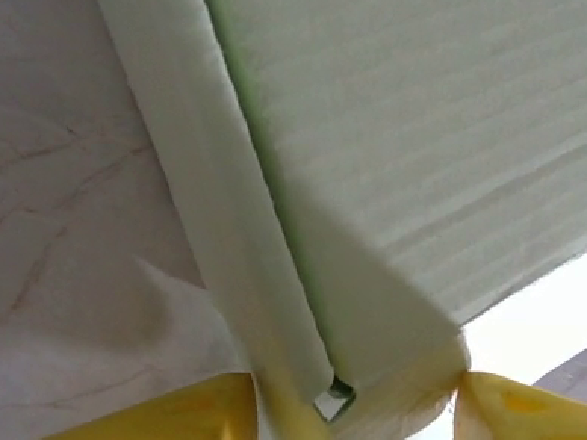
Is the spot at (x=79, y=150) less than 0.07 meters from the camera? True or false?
False
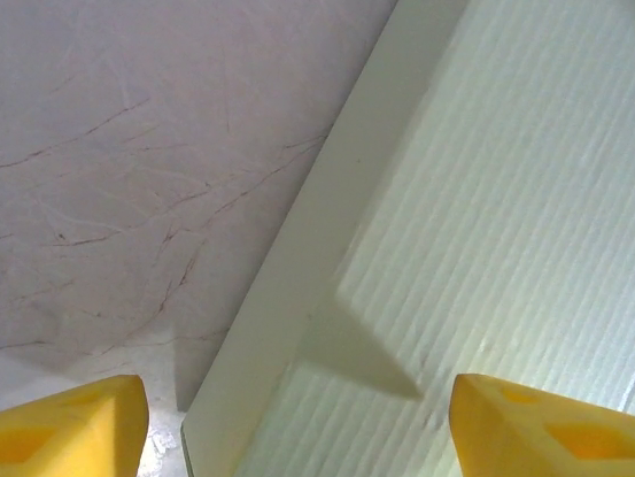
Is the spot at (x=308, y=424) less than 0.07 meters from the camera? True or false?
False
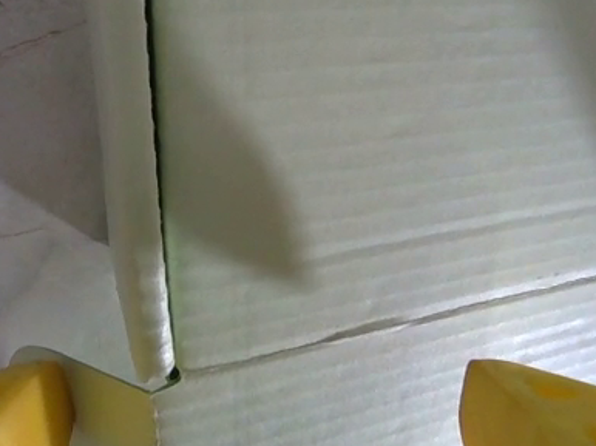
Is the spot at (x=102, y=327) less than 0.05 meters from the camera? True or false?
False
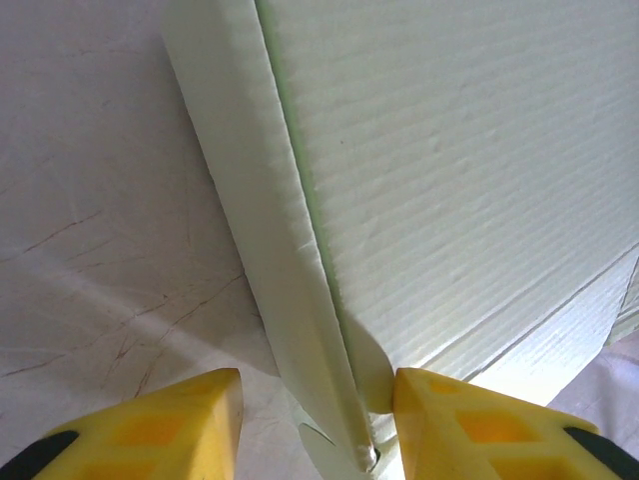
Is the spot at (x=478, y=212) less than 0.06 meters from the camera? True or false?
False
